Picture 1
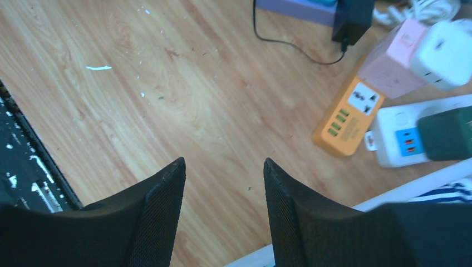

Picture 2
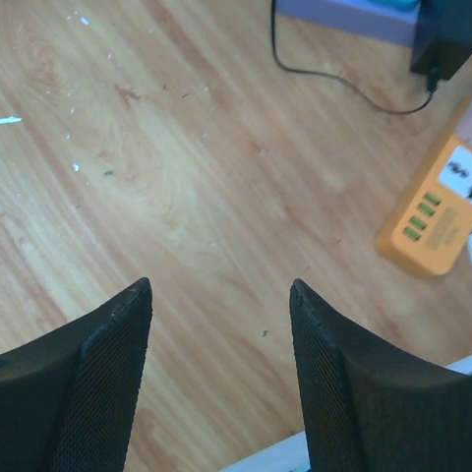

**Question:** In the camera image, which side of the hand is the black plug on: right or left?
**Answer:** right

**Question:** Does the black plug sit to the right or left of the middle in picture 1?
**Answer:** right

